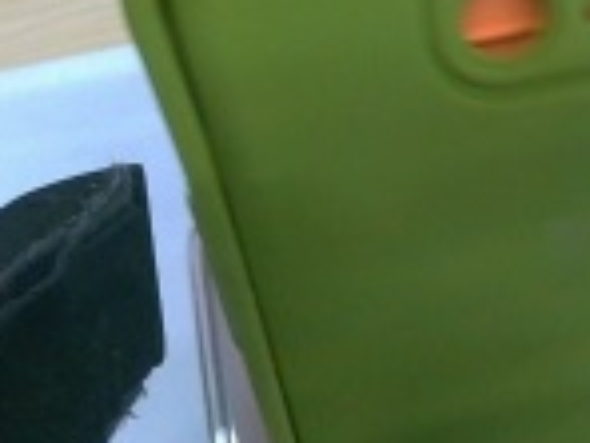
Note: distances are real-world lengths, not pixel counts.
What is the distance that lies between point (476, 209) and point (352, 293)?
0.024m

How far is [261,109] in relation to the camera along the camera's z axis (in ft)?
0.384

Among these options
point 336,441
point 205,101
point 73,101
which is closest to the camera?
point 205,101

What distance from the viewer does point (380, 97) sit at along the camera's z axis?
0.384 ft

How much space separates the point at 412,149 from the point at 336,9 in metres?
0.024

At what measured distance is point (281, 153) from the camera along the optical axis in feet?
0.399

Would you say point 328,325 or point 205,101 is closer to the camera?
point 205,101

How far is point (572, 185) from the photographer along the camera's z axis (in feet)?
0.418

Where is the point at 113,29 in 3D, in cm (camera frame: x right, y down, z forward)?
(-6.2, -6.8, 32.3)

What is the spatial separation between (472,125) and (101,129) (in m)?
0.180

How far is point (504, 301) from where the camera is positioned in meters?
0.142

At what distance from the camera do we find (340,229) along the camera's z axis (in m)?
0.131

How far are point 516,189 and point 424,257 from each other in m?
0.018

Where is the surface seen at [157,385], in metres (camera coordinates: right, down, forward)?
(-0.033, 0.041, 0.236)

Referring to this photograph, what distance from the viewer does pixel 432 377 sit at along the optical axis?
0.500ft

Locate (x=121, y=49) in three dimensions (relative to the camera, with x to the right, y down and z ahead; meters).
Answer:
(-0.054, -0.056, 0.295)

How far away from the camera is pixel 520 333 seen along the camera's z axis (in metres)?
0.147

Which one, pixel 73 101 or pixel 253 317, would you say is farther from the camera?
pixel 73 101

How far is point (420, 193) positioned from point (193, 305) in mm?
127

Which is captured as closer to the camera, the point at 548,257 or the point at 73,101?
the point at 548,257

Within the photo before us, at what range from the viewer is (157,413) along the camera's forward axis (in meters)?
0.232

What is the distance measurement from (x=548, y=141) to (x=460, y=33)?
0.023 m

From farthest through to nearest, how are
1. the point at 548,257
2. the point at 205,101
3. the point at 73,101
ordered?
the point at 73,101 > the point at 548,257 > the point at 205,101
